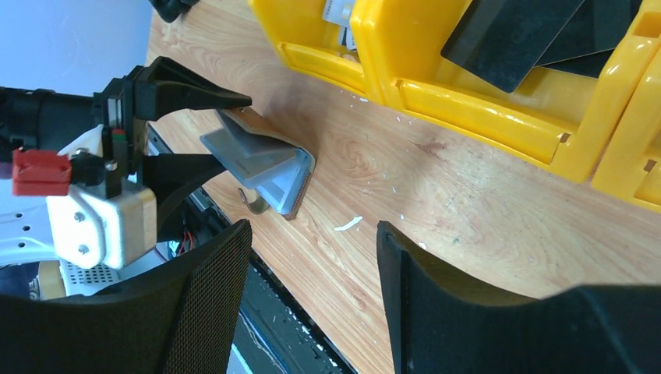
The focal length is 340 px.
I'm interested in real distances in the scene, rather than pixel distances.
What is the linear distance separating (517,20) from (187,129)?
0.45 m

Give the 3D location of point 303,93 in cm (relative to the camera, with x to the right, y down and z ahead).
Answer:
(-2.3, -8.9, 32.6)

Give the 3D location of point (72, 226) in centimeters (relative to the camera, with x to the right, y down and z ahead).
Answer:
(-12.4, 2.0, 16.2)

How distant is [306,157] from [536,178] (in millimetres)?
184

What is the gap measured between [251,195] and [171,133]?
0.820 ft

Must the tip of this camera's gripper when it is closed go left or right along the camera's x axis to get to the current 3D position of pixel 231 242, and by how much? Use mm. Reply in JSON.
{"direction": "left", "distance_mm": 27}

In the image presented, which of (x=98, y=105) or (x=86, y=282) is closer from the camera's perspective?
(x=98, y=105)

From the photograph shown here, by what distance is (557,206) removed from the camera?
186mm

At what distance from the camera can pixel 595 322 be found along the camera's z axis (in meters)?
0.03

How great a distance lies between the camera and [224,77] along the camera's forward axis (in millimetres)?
429

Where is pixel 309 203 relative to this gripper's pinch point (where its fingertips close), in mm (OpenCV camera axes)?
(-12, -1, 178)

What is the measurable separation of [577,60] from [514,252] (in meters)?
0.11

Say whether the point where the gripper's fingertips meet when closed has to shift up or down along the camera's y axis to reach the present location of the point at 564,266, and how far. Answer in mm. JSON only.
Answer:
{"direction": "down", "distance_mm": 26}

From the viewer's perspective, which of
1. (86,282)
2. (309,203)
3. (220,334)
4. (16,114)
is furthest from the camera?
(86,282)

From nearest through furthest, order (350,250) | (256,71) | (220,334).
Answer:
(220,334) → (350,250) → (256,71)

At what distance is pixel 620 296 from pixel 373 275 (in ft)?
0.82

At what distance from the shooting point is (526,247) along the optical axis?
0.650 ft

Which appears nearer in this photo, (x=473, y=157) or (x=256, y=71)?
(x=473, y=157)

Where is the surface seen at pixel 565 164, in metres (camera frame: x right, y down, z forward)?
(0.108, -0.009, 0.151)

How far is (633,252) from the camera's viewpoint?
0.17 metres

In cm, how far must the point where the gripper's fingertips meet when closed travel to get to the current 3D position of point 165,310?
8.4

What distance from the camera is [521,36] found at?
0.18 metres

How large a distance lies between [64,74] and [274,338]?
0.58 meters

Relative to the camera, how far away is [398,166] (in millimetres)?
256

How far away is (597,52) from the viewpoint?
0.16 metres

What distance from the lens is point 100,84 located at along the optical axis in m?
0.62

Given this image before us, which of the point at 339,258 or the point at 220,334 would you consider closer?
the point at 220,334
